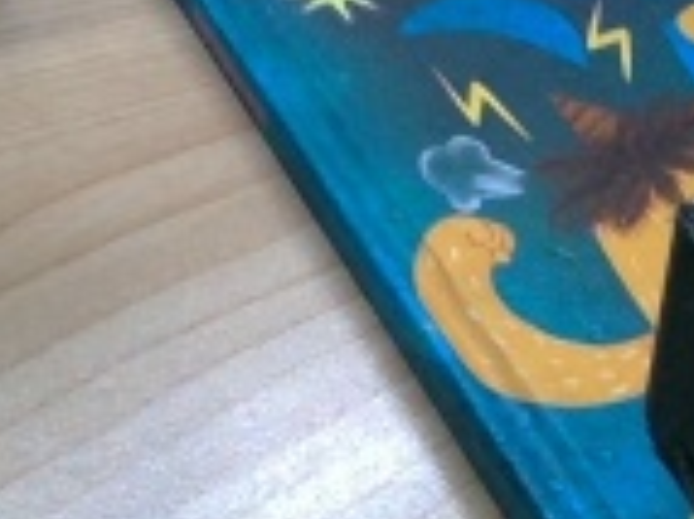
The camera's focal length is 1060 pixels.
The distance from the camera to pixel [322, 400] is 14.7 cm.
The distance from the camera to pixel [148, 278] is 15.3 cm.
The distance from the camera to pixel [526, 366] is 15.0 cm.
